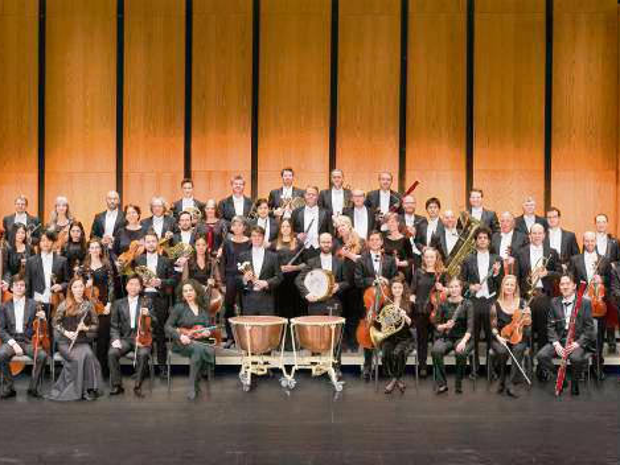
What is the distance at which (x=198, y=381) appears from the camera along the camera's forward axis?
6.99 m

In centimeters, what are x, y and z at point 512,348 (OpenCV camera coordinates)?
(147, 84, 708)

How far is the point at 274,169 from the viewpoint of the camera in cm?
975

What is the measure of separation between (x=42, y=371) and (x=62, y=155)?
126 inches

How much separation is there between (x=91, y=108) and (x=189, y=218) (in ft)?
8.28

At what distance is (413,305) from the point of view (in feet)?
24.0

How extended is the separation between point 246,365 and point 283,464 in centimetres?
181

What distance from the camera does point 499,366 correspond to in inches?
285

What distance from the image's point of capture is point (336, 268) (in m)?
7.61

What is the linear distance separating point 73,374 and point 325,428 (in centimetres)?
194

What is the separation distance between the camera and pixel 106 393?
6899 millimetres

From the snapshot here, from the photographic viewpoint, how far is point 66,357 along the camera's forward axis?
6828mm

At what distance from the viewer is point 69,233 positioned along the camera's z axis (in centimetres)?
766

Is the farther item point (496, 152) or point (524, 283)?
point (496, 152)

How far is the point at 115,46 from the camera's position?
9.70m

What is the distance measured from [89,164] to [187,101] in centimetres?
117

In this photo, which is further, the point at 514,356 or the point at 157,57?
the point at 157,57

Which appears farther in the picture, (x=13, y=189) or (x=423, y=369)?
(x=13, y=189)

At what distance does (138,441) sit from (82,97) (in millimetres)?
4953

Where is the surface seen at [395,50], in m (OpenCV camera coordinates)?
(0.86, -1.82, 9.72)

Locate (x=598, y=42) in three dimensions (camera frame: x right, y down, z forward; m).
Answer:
(2.85, -1.87, 9.62)
